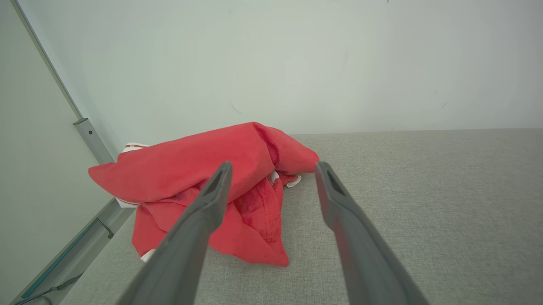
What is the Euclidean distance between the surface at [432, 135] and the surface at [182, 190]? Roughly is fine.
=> That's roughly 16 inches.
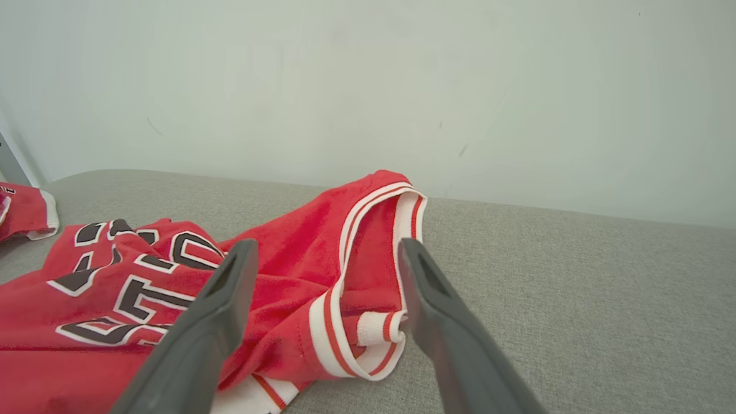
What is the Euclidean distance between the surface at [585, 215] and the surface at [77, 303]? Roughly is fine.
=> That's roughly 15 inches.
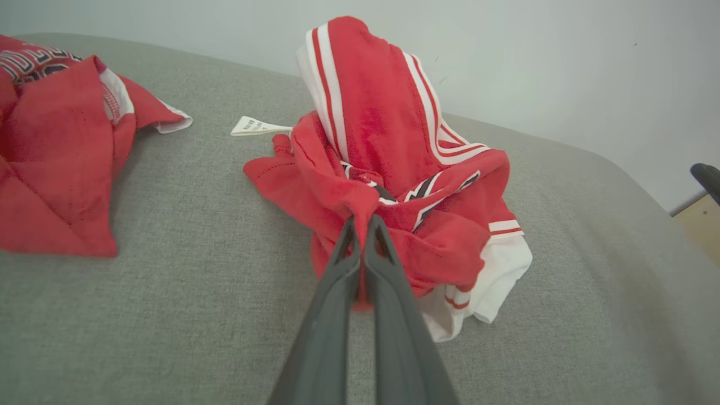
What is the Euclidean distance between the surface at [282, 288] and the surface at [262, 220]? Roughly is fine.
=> That's roughly 2 inches.
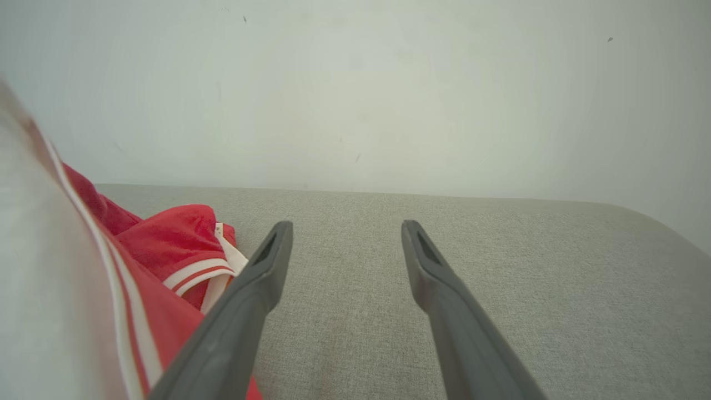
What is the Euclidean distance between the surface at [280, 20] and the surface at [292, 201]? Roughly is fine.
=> That's roughly 12 inches.
